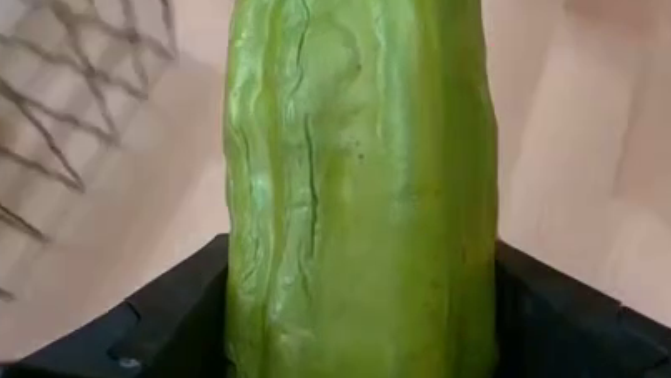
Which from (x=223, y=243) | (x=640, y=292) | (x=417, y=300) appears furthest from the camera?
(x=640, y=292)

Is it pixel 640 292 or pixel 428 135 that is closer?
pixel 428 135

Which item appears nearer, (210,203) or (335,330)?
(335,330)

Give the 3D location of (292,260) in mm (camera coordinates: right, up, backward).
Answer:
(-6, -10, -79)

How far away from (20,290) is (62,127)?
84 mm

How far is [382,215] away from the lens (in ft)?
0.250

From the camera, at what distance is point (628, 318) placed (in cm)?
7.4

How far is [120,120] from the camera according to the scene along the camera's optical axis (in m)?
0.273

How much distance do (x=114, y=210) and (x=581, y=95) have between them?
24.6 cm

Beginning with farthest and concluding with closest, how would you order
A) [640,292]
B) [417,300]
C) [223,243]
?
[640,292], [223,243], [417,300]

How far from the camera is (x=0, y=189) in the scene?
0.257 meters

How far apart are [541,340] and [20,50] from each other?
307 millimetres

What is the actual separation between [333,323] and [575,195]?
22.3 cm

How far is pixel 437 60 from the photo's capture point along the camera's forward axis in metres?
0.079

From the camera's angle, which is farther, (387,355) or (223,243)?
(223,243)

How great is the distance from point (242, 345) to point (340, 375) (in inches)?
0.63

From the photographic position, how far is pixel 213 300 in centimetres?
8.2

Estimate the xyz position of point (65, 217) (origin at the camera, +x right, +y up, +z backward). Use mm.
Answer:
(-130, -14, -254)

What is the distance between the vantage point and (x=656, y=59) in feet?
0.973

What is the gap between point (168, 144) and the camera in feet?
0.883

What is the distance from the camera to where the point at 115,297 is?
24.2 cm

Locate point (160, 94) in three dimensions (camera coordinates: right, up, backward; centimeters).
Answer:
(-9.3, 5.0, -27.9)

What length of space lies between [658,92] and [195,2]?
0.258 meters
